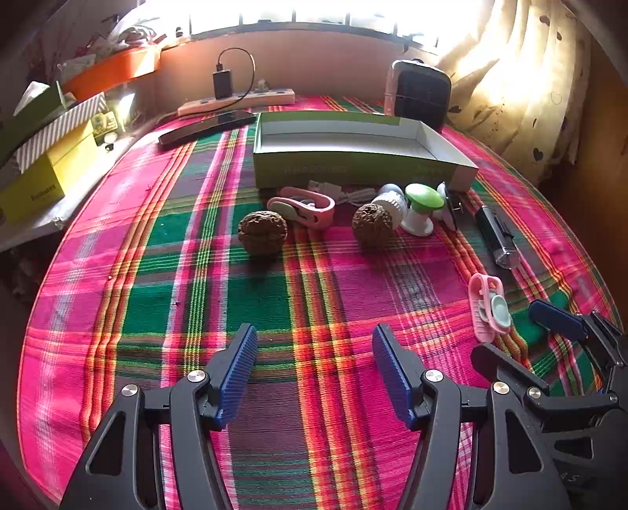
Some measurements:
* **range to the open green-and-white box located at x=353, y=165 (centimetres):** 19.6
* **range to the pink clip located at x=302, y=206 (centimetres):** 16.7
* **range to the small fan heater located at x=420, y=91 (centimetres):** 29.7
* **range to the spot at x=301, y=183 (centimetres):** 20.5
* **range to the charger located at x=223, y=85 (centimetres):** 37.6
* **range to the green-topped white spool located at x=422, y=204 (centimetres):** 15.9
